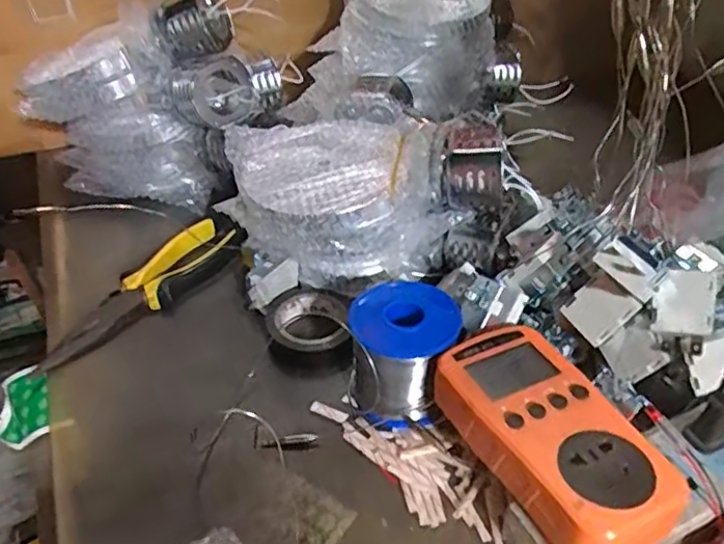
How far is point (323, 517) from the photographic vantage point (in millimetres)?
343

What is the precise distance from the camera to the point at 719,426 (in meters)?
0.329

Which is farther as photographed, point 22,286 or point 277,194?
point 22,286

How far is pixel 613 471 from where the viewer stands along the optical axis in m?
0.292

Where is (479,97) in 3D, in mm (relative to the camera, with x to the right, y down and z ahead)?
(115, -171, 619)

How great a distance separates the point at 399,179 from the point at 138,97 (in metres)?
0.262

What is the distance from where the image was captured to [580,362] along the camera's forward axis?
1.408 feet

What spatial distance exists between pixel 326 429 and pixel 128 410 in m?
0.127

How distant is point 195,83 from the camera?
51.8 centimetres

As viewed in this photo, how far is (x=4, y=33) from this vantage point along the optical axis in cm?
60.4

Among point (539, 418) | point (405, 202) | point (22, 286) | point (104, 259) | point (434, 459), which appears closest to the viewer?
point (539, 418)

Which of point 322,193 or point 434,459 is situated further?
point 322,193

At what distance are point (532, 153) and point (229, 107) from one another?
31.8cm

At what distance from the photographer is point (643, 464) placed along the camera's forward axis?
0.958ft

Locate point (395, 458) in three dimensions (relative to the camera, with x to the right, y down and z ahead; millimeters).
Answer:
(19, 107, 365)

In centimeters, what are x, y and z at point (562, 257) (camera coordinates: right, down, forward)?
(12.1, -0.8, 38.2)

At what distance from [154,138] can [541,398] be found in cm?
40.0

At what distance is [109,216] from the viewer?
0.561 meters

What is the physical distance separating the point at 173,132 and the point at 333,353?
0.259m

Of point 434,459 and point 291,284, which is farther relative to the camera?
point 291,284

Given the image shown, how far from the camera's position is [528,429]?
0.309 m

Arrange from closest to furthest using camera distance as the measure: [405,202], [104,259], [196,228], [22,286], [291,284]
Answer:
[405,202], [291,284], [196,228], [104,259], [22,286]

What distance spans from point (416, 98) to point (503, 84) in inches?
4.13
